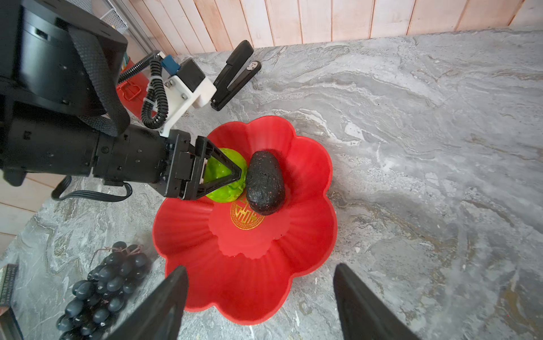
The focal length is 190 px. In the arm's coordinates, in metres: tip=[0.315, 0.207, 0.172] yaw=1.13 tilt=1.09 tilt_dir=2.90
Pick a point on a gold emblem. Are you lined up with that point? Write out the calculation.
Gold emblem: pixel (247, 219)
Spot straight below the gripper: (305, 288)
Gap right in the picture ≈ -0.073 m
Gap up in the picture ≈ 0.084 m
Picture right, in the arm's axes = (cos(yaw), sin(yaw)) = (cos(1.13), sin(1.13)) = (0.427, 0.904)
Picture up, in the arm's axes = (-sin(yaw), cos(yaw)) = (-0.904, 0.427)
Move = gap right * picture right + gap up * picture up = -0.073 * (0.427, 0.904) + 0.084 * (-0.904, 0.427) = (-0.107, -0.030) m
New position = tip + move = (0.315, 0.207) + (-0.107, -0.030) = (0.208, 0.177) m
Distance to move = sqrt((-0.107)^2 + (-0.030)^2) = 0.111 m
Lined up (within 0.02 m)? 0.111 >= 0.02, so no
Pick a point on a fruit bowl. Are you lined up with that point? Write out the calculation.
Fruit bowl: pixel (249, 280)
Spot straight below the gripper: (305, 288)
Gap right in the picture ≈ -0.061 m
Gap up in the picture ≈ 0.009 m
Picture right, in the arm's axes = (cos(yaw), sin(yaw)) = (cos(1.13), sin(1.13)) = (0.427, 0.904)
Picture up, in the arm's axes = (-sin(yaw), cos(yaw)) = (-0.904, 0.427)
Move = gap right * picture right + gap up * picture up = -0.061 * (0.427, 0.904) + 0.009 * (-0.904, 0.427) = (-0.034, -0.051) m
New position = tip + move = (0.315, 0.207) + (-0.034, -0.051) = (0.281, 0.156) m
Distance to move = sqrt((-0.034)^2 + (-0.051)^2) = 0.061 m
Lined up (within 0.02 m)? 0.061 >= 0.02, so no
